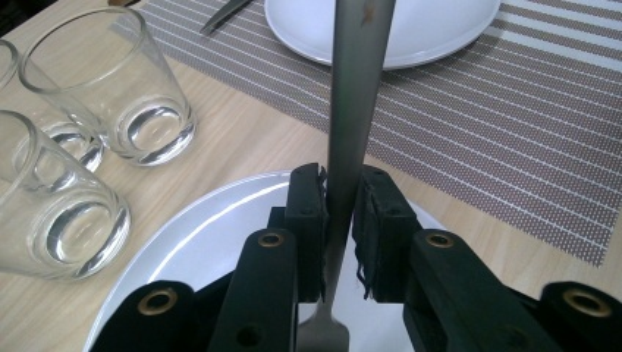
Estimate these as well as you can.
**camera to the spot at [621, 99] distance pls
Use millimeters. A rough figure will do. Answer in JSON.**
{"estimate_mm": 215}

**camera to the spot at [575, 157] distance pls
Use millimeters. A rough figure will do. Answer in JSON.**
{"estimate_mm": 198}

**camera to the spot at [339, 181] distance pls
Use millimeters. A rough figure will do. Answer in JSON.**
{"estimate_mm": 89}

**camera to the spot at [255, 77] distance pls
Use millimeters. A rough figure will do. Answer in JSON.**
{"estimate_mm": 271}

